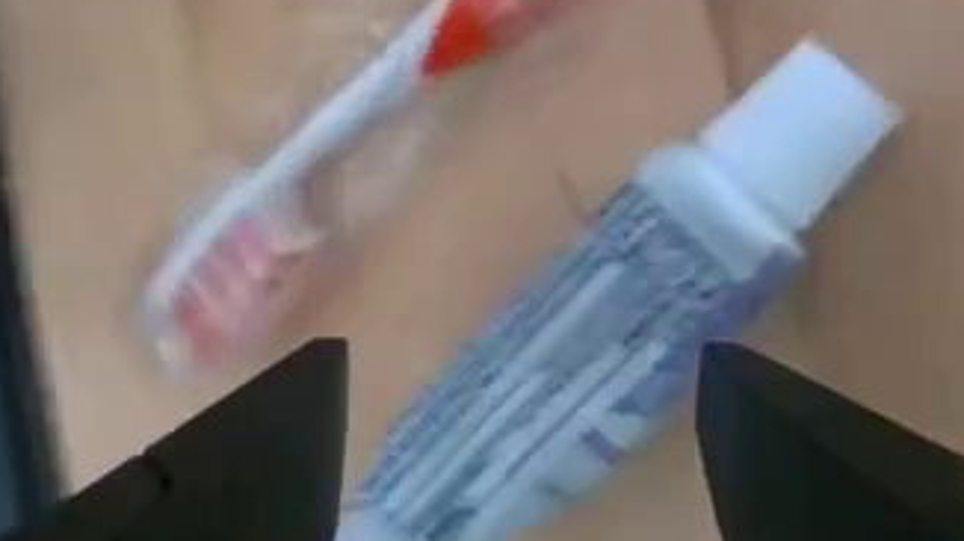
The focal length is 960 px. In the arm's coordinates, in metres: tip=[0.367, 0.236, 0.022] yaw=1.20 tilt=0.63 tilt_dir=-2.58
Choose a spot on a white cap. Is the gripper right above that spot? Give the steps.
White cap: at (791, 143)
Going straight down, the gripper lands at: (578, 362)
Gap right in the image ≈ 0.024 m
Gap up in the image ≈ 0.027 m
Image right, in the arm's axes = (cos(yaw), sin(yaw)) = (cos(1.20), sin(1.20)) = (0.362, 0.932)
Image up, in the arm's axes = (-sin(yaw), cos(yaw)) = (-0.932, 0.362)
Move = gap right · image right + gap up · image up = 0.024 · (0.362, 0.932) + 0.027 · (-0.932, 0.362) = (-0.016, 0.032) m
New position = tip + move = (0.367, 0.236) + (-0.016, 0.032) = (0.351, 0.268) m
Distance to move = √((-0.016)² + 0.032²) = 0.036 m
Lined up (within 0.02 m)? 0.036 ≥ 0.02, so no
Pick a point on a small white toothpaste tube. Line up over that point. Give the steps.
Small white toothpaste tube: at (554, 397)
Going straight down, the gripper lands at: (578, 362)
Gap right in the image ≈ -0.003 m
Gap up in the image ≈ -0.004 m
Image right, in the arm's axes = (cos(yaw), sin(yaw)) = (cos(1.20), sin(1.20)) = (0.362, 0.932)
Image up, in the arm's axes = (-sin(yaw), cos(yaw)) = (-0.932, 0.362)
Move = gap right · image right + gap up · image up = -0.003 · (0.362, 0.932) + (-0.004) · (-0.932, 0.362) = (0.003, -0.004) m
New position = tip + move = (0.367, 0.236) + (0.003, -0.004) = (0.370, 0.232) m
Distance to move = √(0.003² + (-0.004)²) = 0.005 m
Lined up before the move (within 0.02 m)? 0.005 < 0.02, so yes
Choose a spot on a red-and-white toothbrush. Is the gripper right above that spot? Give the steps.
Red-and-white toothbrush: at (226, 282)
Going straight down, the gripper lands at: (578, 362)
Gap right in the image ≈ -0.075 m
Gap up in the image ≈ 0.005 m
Image right, in the arm's axes = (cos(yaw), sin(yaw)) = (cos(1.20), sin(1.20)) = (0.362, 0.932)
Image up, in the arm's axes = (-sin(yaw), cos(yaw)) = (-0.932, 0.362)
Move = gap right · image right + gap up · image up = -0.075 · (0.362, 0.932) + 0.005 · (-0.932, 0.362) = (-0.032, -0.068) m
New position = tip + move = (0.367, 0.236) + (-0.032, -0.068) = (0.335, 0.168) m
Distance to move = √((-0.032)² + (-0.068)²) = 0.075 m
Lined up (within 0.02 m)? 0.075 ≥ 0.02, so no
